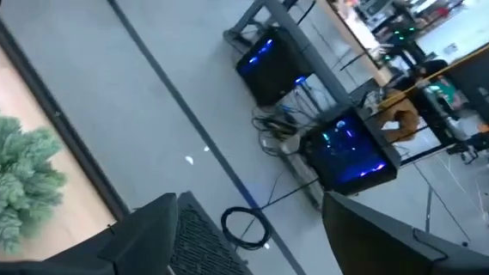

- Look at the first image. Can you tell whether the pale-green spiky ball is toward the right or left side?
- Left
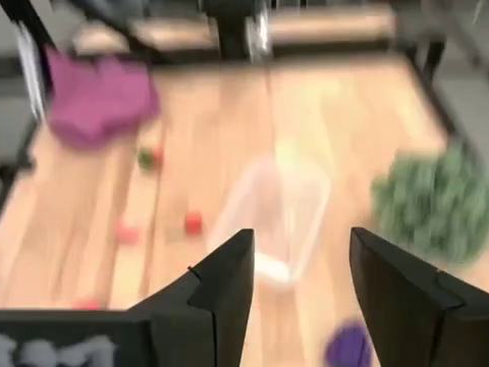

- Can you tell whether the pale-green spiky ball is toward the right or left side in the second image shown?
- Right
